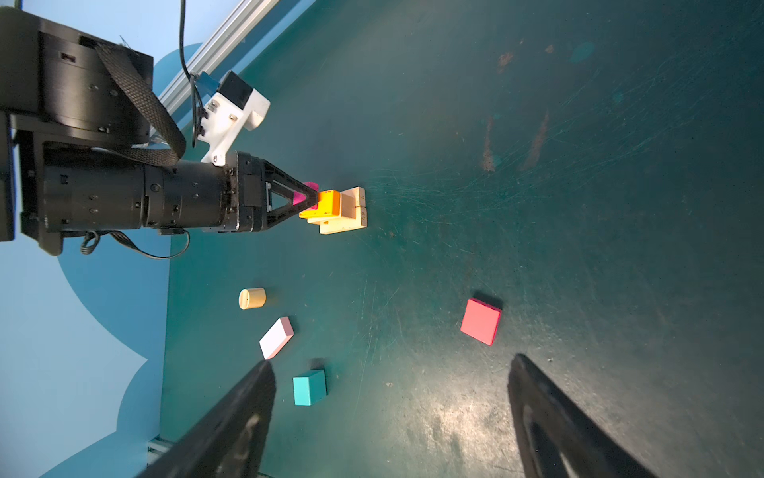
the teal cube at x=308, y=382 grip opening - 4.0 cm
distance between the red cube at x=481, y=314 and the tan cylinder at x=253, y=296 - 35.9 cm
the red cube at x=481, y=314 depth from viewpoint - 25.4 cm
